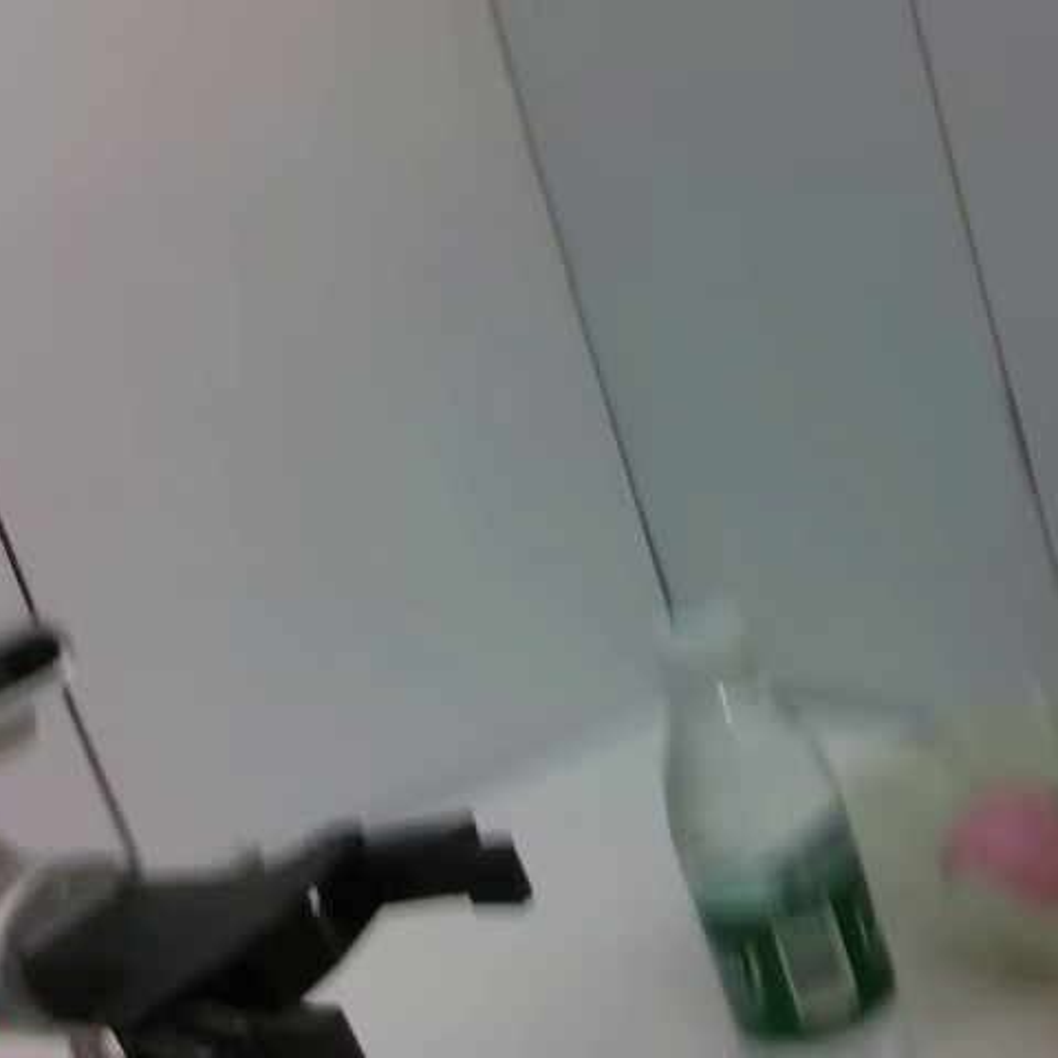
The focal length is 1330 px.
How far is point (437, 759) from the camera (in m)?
0.914
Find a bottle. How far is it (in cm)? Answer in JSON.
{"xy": [774, 884], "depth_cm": 42.2}
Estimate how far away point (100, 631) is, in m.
0.814
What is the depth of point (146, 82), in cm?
82.4
